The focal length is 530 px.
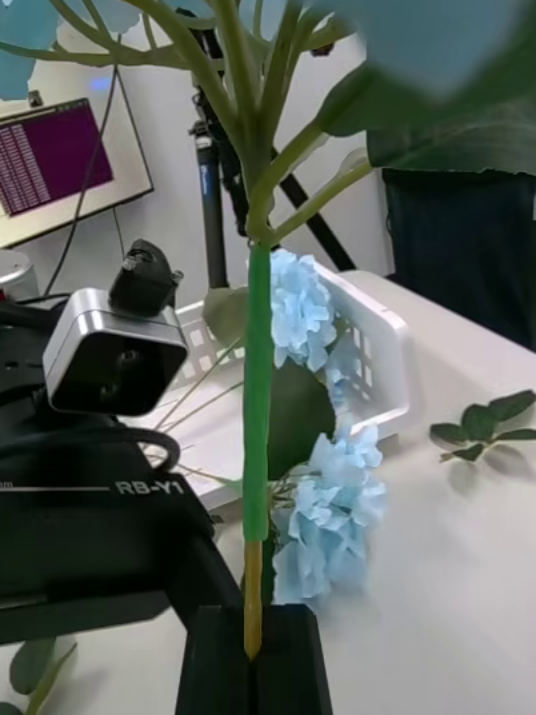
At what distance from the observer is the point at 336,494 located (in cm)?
39.8

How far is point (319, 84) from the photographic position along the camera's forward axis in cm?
205.0

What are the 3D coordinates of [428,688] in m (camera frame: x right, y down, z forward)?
(0.105, 0.217, 0.344)

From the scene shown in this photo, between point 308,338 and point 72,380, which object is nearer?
point 72,380

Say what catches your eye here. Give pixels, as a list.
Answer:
- thin stem [255,438]

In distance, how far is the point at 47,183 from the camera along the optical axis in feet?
5.444

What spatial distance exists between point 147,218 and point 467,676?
198.3 centimetres

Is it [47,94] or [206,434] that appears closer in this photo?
[206,434]

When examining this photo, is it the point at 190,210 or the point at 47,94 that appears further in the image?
the point at 190,210

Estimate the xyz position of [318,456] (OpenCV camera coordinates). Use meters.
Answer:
(0.039, 0.078, 0.416)

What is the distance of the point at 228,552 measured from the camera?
47.3 cm

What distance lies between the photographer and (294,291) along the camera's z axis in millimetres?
575

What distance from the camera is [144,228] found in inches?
81.96

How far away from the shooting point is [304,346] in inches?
22.02

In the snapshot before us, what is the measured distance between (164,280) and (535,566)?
374 mm

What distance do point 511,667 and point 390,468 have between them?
0.661 feet

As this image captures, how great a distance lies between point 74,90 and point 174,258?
2.401 feet

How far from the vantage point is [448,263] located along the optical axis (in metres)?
1.097
